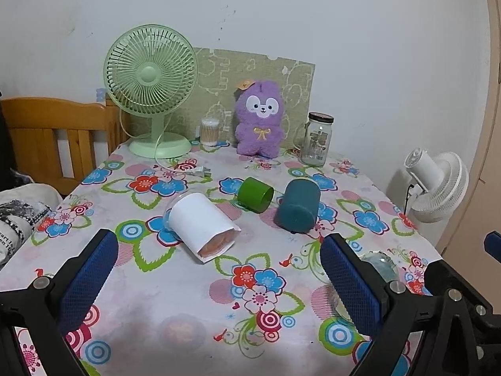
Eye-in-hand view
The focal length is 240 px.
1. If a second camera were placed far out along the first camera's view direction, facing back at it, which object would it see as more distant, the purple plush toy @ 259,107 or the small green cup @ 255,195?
the small green cup
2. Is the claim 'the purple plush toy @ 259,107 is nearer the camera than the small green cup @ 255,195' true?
no
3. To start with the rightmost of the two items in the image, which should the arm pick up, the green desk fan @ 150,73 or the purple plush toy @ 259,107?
the purple plush toy
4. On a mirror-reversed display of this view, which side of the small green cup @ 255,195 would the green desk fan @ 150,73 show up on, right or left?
right
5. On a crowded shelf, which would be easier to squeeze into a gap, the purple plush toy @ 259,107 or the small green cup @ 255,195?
the small green cup
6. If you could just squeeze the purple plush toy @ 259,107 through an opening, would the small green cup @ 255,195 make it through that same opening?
yes
